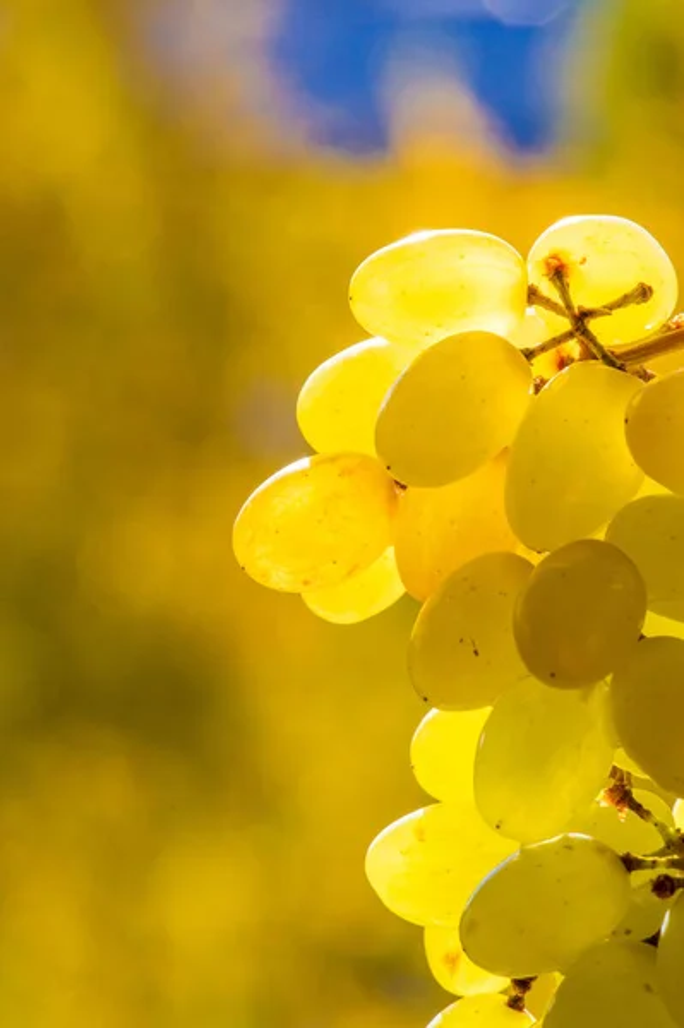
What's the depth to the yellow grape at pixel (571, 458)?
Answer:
Around 0.196 meters.
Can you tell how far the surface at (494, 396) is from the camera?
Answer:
Close to 0.203 meters.
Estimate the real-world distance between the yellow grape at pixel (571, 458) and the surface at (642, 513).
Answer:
I get 0.010 meters.
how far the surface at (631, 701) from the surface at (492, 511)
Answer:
Looks like 0.033 meters.
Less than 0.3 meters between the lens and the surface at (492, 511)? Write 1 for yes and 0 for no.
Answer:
1
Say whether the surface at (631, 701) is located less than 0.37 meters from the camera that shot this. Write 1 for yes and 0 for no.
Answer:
1
